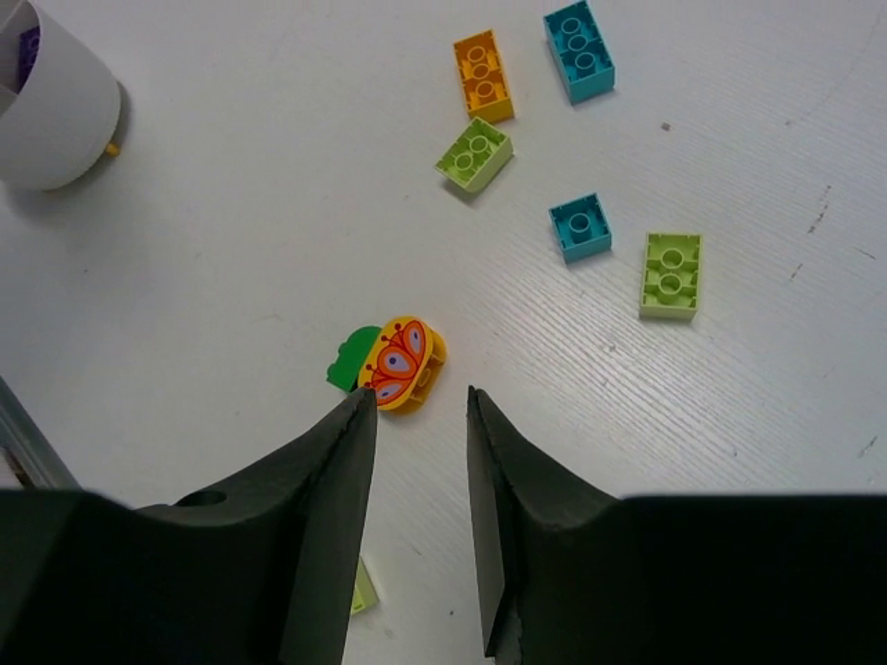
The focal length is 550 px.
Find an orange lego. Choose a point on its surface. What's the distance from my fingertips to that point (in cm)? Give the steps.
Where the fingertips would meet: at (420, 401), depth: about 14.9 cm
Orange lego: at (478, 61), depth: about 39.4 cm
Ahead = object depth - fingertip depth = 39.4 - 14.9 = 24.5 cm
Right of the fingertips: about 3.2 cm
Down from the fingertips: about -22.0 cm
Total distance = sqrt(ahead^2 + right^2 + down^2) = sqrt(24.5^2 + 3.2^2 + (-22.0)^2) = 33.1 cm
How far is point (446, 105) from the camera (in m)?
0.42
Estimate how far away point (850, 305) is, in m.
0.31
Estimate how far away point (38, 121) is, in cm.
44.0
